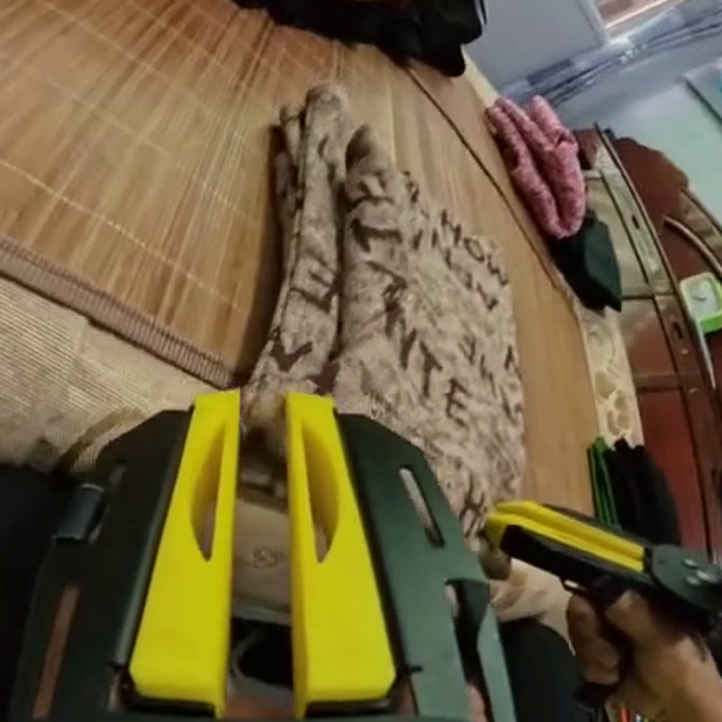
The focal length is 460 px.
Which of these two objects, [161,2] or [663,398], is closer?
[161,2]

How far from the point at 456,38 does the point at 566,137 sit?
1.749 ft

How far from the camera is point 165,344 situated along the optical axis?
27.3 centimetres

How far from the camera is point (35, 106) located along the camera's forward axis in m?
0.24

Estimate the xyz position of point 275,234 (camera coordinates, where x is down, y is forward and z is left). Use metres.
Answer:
(-0.113, 0.400, 0.072)

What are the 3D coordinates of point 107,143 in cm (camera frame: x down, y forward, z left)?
(-16.2, 28.1, 17.2)

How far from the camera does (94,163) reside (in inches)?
10.54

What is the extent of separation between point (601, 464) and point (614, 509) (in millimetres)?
130

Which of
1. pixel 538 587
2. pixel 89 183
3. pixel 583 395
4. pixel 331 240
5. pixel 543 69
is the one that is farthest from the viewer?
pixel 543 69

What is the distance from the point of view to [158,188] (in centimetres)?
30.8

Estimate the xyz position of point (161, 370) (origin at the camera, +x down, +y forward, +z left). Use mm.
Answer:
(5, 268, 121)

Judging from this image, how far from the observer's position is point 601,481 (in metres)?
1.22

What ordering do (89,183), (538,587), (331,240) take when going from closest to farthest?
(89,183) < (331,240) < (538,587)

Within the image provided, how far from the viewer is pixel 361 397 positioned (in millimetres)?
310

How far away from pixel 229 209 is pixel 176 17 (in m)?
0.27

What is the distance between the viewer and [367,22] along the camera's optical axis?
75.3cm

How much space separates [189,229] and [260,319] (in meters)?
0.09

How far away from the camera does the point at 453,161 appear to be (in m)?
1.03

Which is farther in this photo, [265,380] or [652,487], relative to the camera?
[652,487]

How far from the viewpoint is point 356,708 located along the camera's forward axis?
0.190 feet

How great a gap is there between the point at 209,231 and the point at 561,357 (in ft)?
3.89

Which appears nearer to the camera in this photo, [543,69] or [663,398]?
[663,398]

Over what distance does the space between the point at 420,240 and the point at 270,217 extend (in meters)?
0.19
